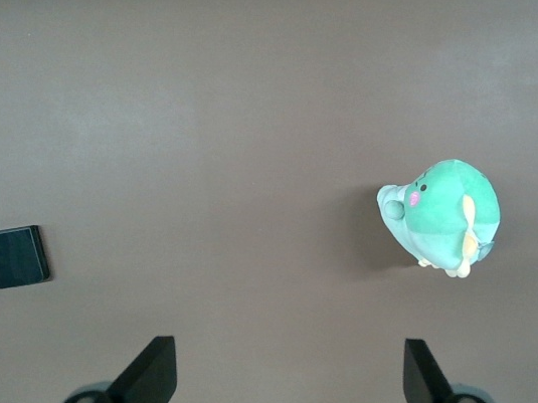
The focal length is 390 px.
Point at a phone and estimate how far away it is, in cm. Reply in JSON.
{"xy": [20, 257], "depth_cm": 56.1}
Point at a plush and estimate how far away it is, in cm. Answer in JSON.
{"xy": [442, 217], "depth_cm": 41.3}
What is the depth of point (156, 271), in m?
0.59
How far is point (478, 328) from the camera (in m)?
0.62
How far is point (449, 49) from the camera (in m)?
0.56
